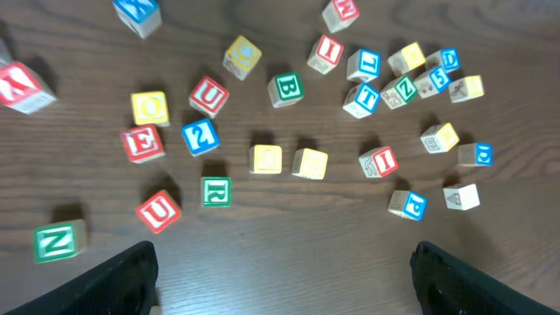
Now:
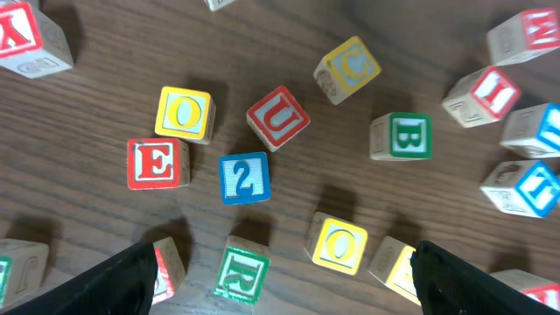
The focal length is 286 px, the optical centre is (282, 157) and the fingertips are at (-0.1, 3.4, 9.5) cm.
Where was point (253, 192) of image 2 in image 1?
[208, 142]
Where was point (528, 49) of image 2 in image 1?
[342, 20]
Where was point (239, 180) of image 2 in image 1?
[197, 138]
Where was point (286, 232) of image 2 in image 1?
[235, 165]
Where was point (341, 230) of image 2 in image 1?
[266, 150]
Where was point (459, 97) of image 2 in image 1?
[312, 57]
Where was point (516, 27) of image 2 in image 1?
[333, 8]
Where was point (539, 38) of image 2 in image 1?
[346, 13]
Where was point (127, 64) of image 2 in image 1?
[94, 87]
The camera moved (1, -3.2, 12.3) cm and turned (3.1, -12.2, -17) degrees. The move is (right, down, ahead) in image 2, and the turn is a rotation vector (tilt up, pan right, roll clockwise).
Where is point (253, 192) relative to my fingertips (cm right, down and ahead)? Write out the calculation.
In image 1: (208, 142)
Lens distortion: small
Without the rotation = (208, 142) rotated by (-3.1, 12.2, 17) degrees = (275, 146)
Disparity in y = 146 - 192 = -46 px
Pixels from centre = 146 - 157 = -11 px
Depth = (focal length · move down - pixels from centre · move ahead) / disparity = (286 · (-3.2) - (-11) · 12.3) / (-46) = (-915.2 - (-135.3)) / (-46) = -779.9 / (-46) = 17.0 cm
Right of the camera = (x - centre x) · depth / focal length = (253 - 282) · 17.0 / 286 = -1.7 cm
Down from the camera = (y - centre y) · depth / focal length = (192 - 157) · 17.0 / 286 = 2.1 cm
Offset = (right, down, depth) - fingertips = (-1.7, 2.1, 17.0) - (-0.1, 3.4, 9.5) = (-1.6, -1.3, 7.5) cm
Between the fingers? no
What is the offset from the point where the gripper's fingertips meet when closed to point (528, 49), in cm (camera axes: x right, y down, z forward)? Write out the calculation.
In image 1: (342, 20)
Lens distortion: small
Without the rotation = (342, 20) rotated by (-3.1, 12.2, 17) degrees = (445, 62)
Disparity in x = 445 - 528 = -83 px
Pixels from centre = 445 - 282 = 163 px
Depth = (focal length · move right - pixels from centre · move ahead) / disparity = (286 · 1 - 163 · 12.3) / (-83) = (286 - 2004.9) / (-83) = -1718.9 / (-83) = 20.7 cm
Right of the camera ≈ 18.1 cm
Down from the camera ≈ -7.9 cm
Offset = (right, down, depth) - fingertips = (18.1, -7.9, 20.7) - (-0.1, 3.4, 9.5) = (18.2, -11.3, 11.2) cm
Between the fingers? no
